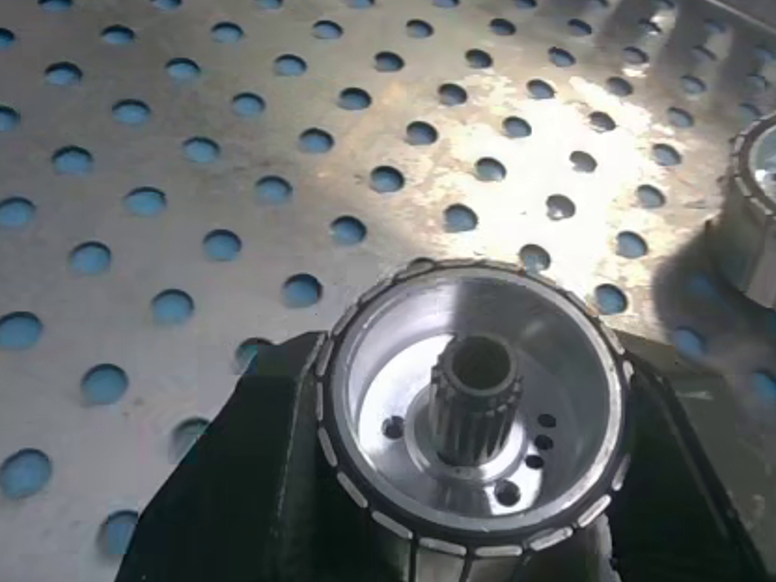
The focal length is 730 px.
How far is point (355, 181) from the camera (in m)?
0.14
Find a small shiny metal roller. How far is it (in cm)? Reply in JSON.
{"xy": [476, 426], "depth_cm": 8.6}
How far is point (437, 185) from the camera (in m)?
0.14
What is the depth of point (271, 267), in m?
0.12
